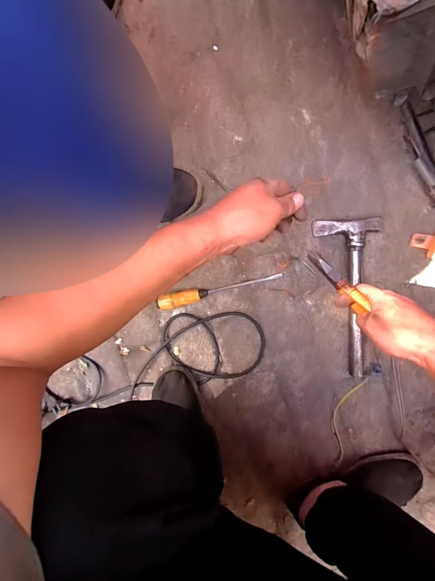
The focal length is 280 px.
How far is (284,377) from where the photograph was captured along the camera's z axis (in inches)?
22.96

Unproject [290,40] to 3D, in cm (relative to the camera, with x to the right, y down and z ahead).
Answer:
(14.0, -47.6, 53.0)

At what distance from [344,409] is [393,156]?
0.51 meters

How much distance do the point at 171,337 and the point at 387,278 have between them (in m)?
0.46

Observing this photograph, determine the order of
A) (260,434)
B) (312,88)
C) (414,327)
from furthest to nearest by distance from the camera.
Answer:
(260,434)
(312,88)
(414,327)

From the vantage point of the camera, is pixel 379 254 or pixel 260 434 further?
pixel 260 434

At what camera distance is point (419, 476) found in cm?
55.0

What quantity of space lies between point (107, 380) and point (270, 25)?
793mm

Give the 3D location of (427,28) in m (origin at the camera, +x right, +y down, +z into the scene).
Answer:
(0.212, -0.264, 0.281)

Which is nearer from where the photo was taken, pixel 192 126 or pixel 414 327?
pixel 414 327

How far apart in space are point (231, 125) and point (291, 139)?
0.396 ft

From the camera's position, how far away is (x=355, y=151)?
53.6 cm

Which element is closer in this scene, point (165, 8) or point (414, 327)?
point (414, 327)

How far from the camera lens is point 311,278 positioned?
1.845ft

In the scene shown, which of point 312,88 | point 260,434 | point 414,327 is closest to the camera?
point 414,327

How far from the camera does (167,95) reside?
555 millimetres

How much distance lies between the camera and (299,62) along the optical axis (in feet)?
1.74

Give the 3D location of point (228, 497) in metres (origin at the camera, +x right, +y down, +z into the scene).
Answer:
(0.026, 0.475, 0.641)

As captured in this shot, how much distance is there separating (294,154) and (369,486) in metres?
0.64

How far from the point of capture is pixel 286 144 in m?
0.54

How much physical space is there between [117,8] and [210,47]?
200 mm

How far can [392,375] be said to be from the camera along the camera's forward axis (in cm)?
56.0

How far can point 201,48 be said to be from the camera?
54.6 centimetres
